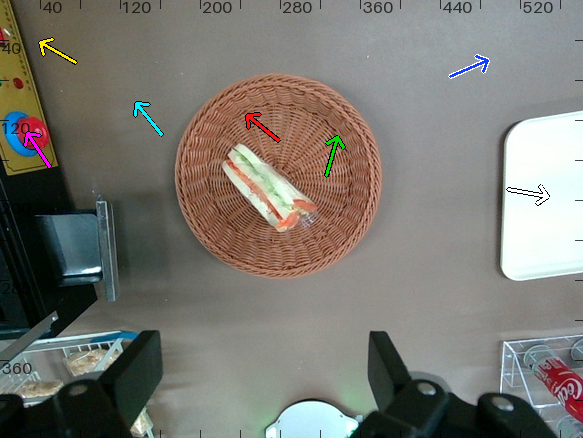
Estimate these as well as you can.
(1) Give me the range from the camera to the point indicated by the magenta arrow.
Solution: ~46.3 cm
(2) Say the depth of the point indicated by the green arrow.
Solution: ~52.2 cm
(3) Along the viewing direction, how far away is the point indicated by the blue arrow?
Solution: ~49.7 cm
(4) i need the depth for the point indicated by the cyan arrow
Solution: ~52.3 cm
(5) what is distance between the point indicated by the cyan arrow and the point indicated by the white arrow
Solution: ~65.1 cm
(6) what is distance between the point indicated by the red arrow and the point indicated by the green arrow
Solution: ~13.6 cm
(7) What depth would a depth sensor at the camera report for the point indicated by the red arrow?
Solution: ~51.4 cm
